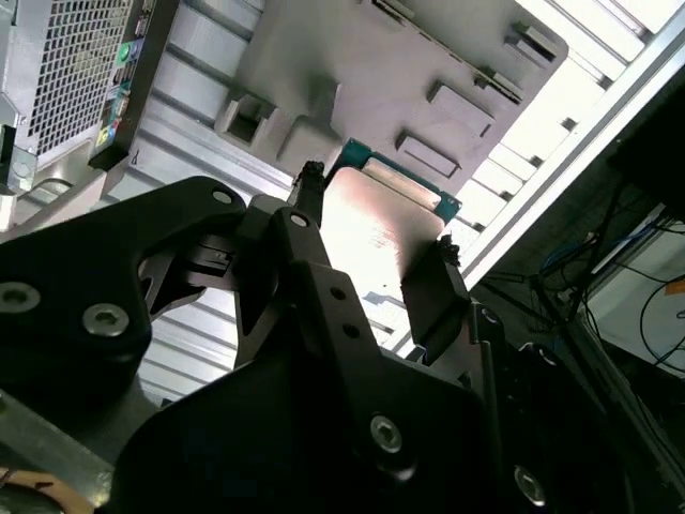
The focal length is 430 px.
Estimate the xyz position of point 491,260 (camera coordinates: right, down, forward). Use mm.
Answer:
(156, 6, 439)

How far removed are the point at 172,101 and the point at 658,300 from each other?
1544 millimetres

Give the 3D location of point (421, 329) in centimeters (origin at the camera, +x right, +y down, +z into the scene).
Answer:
(2.6, 2.4, 13.6)

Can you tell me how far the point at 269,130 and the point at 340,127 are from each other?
0.200ft

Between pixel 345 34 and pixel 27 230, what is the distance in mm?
255

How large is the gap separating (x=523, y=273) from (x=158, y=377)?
1.275m

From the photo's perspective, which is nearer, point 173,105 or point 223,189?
point 223,189

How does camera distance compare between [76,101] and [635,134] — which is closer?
[76,101]

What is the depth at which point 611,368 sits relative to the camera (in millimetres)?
1101

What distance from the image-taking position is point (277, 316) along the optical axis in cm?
9.0

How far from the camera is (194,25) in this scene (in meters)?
0.325

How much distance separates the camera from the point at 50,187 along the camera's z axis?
0.281 m

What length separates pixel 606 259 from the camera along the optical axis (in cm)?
115.2

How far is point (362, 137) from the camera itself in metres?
0.364

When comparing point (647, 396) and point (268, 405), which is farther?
point (647, 396)

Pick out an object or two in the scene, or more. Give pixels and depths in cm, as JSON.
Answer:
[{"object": "cpu", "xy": [375, 229], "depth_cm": 14.3}]

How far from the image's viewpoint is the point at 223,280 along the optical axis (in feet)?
0.346

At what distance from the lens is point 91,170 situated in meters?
0.326
